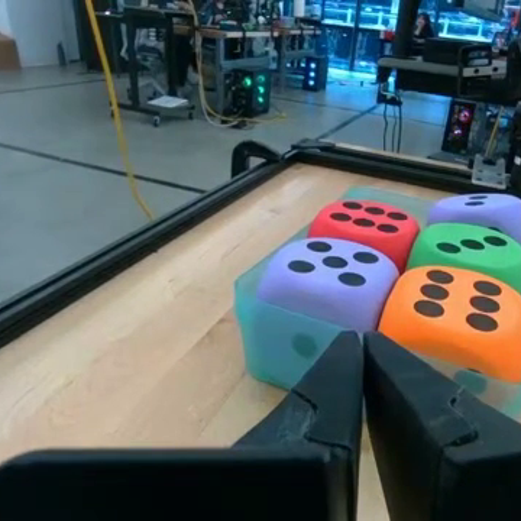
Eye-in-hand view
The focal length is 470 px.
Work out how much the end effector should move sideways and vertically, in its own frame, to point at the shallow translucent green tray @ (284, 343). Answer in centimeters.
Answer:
3.1 cm left / 8.9 cm down
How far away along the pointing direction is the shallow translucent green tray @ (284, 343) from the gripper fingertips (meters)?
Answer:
roughly 0.160 m
